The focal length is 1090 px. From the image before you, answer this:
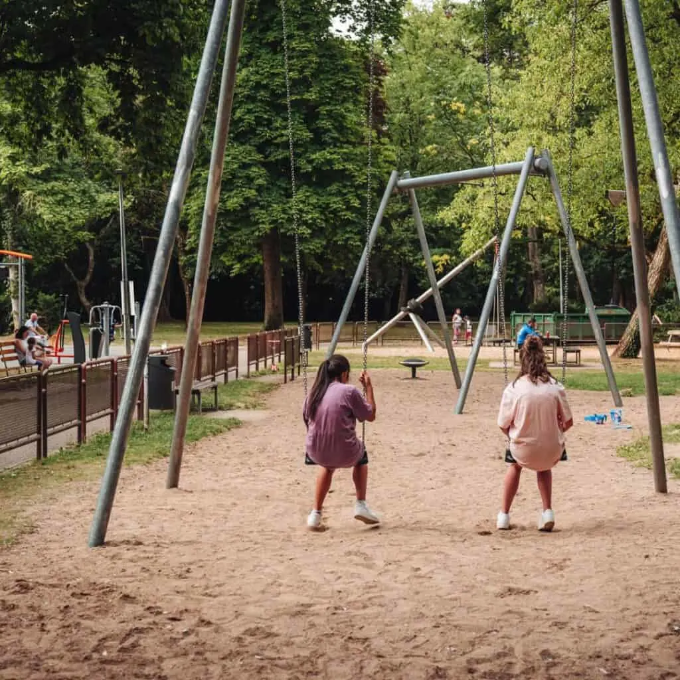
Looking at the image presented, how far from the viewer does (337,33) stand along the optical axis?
37125 millimetres

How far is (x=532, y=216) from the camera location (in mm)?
30016

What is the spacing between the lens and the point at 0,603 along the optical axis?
19.4 feet

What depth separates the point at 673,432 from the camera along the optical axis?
13742 mm

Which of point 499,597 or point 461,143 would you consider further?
point 461,143

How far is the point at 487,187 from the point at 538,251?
68.5 feet

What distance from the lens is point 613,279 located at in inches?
2174

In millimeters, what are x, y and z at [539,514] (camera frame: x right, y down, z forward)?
(1562, 1369, 8523)

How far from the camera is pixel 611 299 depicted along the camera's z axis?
56.7 metres

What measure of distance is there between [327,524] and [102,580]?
7.31ft

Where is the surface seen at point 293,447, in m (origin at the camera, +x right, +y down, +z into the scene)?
(-0.55, 1.28, 12.90)

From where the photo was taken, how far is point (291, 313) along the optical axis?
60375mm

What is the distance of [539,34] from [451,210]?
343 inches

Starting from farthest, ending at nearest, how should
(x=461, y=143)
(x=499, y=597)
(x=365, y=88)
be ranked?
1. (x=461, y=143)
2. (x=365, y=88)
3. (x=499, y=597)

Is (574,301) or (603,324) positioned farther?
(574,301)

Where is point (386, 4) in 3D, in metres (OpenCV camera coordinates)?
(1.43, -10.24, 33.28)

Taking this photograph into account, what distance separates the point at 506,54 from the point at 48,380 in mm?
38759

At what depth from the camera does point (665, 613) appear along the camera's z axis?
5.64 m

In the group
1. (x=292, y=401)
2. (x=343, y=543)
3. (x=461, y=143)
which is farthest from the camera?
(x=461, y=143)

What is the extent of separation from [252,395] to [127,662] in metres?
14.8

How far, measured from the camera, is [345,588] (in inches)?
247

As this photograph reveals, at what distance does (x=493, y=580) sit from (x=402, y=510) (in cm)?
252

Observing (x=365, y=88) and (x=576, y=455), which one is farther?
(x=365, y=88)
